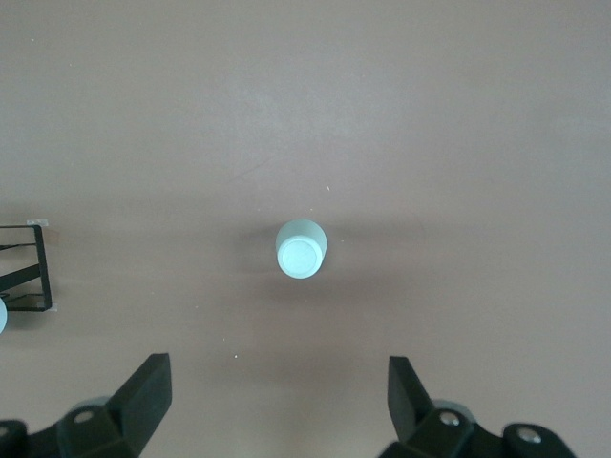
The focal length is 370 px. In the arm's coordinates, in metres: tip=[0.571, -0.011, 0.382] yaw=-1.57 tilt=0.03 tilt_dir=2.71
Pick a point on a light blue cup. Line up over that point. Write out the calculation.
Light blue cup: pixel (302, 239)
Spot straight below the gripper: (299, 244)
Gap right in the picture ≈ 0.003 m
Gap up in the picture ≈ 0.006 m
Picture right, in the arm's axes = (cos(yaw), sin(yaw)) = (cos(-1.57), sin(-1.57)) = (0.001, -1.000)
Picture up, in the arm's axes = (-sin(yaw), cos(yaw)) = (1.000, 0.001)
Move = gap right × picture right + gap up × picture up = 0.003 × (0.001, -1.000) + 0.006 × (1.000, 0.001) = (0.006, -0.003) m
Goal = tip + move = (0.571, -0.011) + (0.006, -0.003) = (0.577, -0.014) m
Length of the move = √(0.006² + (-0.003)²) = 0.007 m
Lined up already (within 0.02 m)? 0.007 < 0.02, so yes
